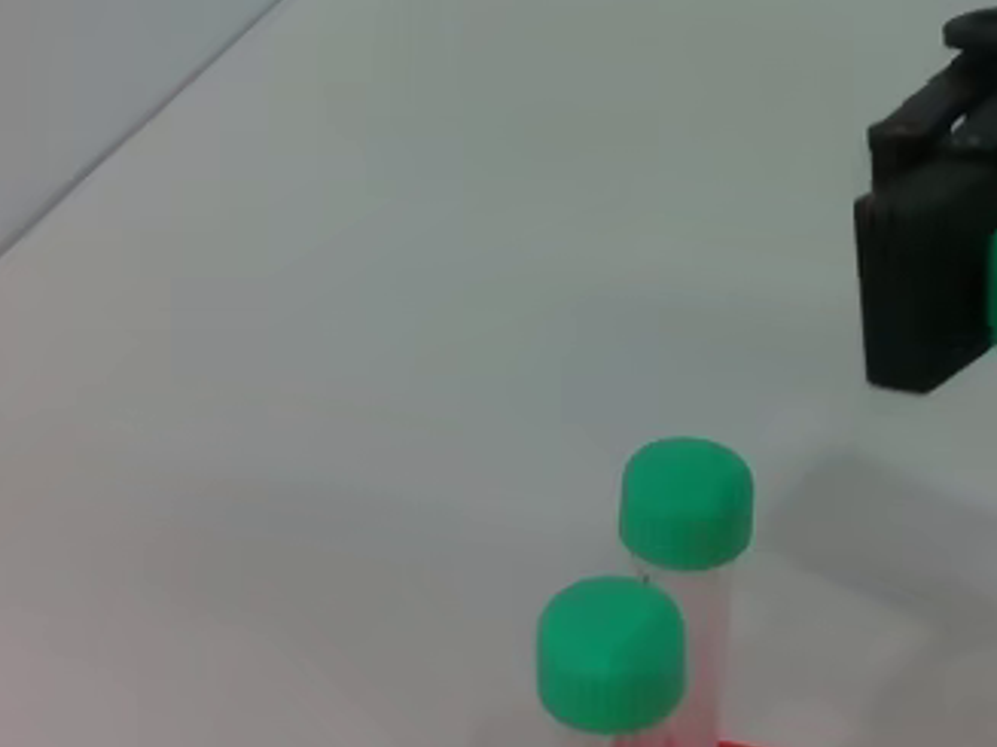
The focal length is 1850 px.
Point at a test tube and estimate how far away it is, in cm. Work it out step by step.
Position in the image: (608, 632)
Edges: (553, 719), (669, 719)
Size in the image = 669 - 553 = 116 px
Physical size ≈ 1.6 cm
Depth = focal length × physical size / size in the image = 1850 × 1.6 / 116 = 25.5 cm
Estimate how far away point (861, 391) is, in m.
0.511
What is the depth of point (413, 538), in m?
0.448
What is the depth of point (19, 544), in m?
0.440
